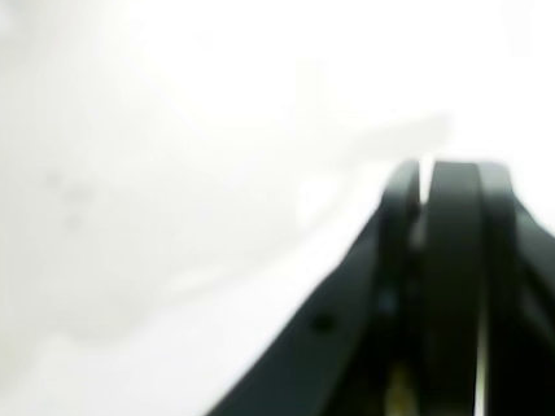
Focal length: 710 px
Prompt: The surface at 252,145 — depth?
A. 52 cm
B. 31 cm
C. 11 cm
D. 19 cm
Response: D. 19 cm

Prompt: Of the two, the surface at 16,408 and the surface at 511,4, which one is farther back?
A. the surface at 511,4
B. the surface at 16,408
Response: B. the surface at 16,408

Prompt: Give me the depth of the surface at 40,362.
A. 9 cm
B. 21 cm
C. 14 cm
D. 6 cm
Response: B. 21 cm

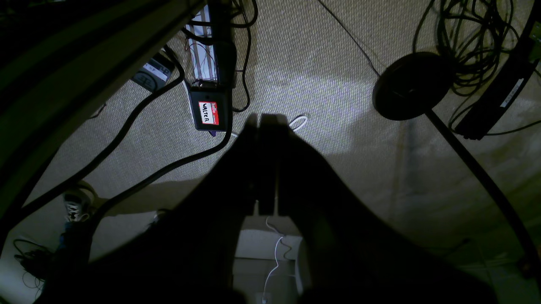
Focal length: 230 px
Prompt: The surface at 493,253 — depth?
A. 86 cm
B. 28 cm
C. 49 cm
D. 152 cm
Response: D. 152 cm

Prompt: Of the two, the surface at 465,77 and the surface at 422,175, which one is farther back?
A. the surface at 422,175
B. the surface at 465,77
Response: A. the surface at 422,175

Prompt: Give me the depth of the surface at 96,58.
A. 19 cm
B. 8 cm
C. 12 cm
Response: A. 19 cm

